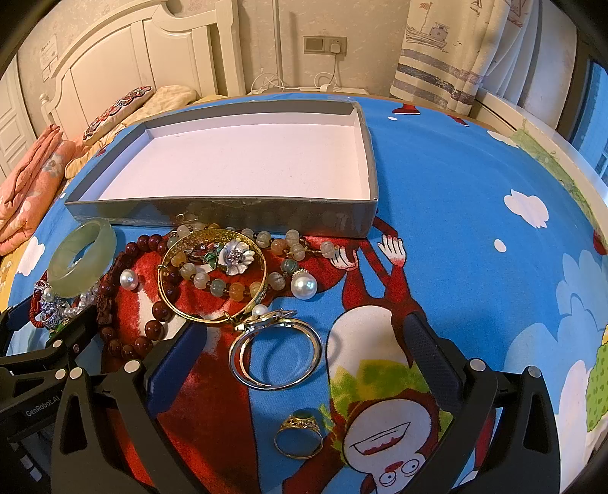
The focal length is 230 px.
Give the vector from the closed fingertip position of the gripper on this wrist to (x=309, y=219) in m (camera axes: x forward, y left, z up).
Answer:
(0.006, -0.001, 0.055)

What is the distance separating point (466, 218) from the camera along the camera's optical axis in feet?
0.51

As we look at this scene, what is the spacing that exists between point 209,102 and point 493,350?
0.45 meters

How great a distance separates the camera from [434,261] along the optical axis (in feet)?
0.44

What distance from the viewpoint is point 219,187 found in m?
0.18

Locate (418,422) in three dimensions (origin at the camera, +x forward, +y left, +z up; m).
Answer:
(0.080, -0.054, -0.082)

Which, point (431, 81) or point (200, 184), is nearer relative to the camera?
point (200, 184)

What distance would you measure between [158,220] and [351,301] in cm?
14.6

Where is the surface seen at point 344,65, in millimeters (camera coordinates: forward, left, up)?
(750, -163, 782)

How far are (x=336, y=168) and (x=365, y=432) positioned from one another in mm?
186

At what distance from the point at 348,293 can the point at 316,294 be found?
0.057 feet

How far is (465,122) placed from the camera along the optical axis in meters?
0.29

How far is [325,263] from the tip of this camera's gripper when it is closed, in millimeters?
32

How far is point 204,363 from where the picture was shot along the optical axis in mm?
100

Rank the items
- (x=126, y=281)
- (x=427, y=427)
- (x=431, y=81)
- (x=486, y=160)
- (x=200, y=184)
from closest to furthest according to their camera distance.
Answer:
(x=427, y=427)
(x=126, y=281)
(x=200, y=184)
(x=486, y=160)
(x=431, y=81)

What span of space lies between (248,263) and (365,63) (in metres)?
1.04

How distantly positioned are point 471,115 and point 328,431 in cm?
67.1

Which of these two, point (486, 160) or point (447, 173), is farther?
point (486, 160)

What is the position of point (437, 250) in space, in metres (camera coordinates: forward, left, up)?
(0.139, -0.087, 0.000)

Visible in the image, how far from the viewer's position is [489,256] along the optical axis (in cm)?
13.4

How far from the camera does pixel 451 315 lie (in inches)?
4.42

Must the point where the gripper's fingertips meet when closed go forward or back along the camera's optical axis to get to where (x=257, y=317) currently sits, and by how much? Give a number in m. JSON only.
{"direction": "back", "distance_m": 0.027}

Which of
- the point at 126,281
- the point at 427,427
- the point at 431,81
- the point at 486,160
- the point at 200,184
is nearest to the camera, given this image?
the point at 427,427

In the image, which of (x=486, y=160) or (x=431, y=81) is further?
(x=431, y=81)

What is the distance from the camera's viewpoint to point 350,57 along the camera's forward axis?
0.72 m

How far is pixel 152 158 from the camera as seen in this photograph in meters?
0.22

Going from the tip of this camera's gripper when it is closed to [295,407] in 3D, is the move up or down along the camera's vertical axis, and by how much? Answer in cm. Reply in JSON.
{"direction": "down", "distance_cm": 3.4}
